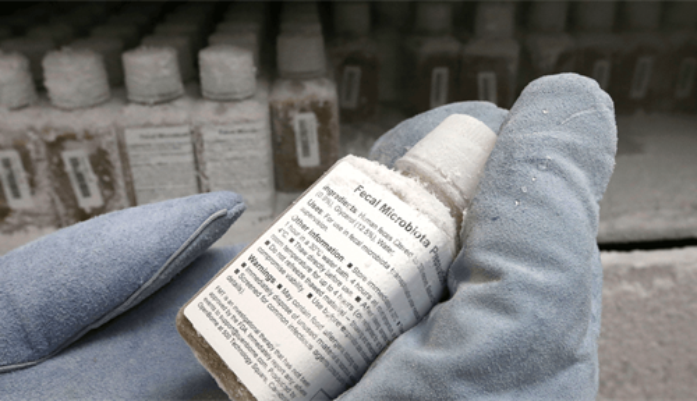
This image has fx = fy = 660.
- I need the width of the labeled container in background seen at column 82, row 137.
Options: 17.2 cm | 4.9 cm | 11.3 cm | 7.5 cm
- 4.9 cm
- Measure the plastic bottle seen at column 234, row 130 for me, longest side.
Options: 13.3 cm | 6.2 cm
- 13.3 cm
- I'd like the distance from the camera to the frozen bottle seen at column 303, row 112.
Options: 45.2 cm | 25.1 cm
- 45.2 cm
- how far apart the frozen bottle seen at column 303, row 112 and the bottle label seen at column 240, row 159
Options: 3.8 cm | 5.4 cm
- 5.4 cm
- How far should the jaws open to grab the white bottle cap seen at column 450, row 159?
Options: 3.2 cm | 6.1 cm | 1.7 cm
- 3.2 cm
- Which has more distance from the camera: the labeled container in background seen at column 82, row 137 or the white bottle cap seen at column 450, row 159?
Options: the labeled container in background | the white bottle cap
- the labeled container in background
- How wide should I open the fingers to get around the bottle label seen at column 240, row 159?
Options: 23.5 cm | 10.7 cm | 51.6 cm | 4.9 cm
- 4.9 cm
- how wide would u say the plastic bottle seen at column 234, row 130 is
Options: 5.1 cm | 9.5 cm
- 5.1 cm
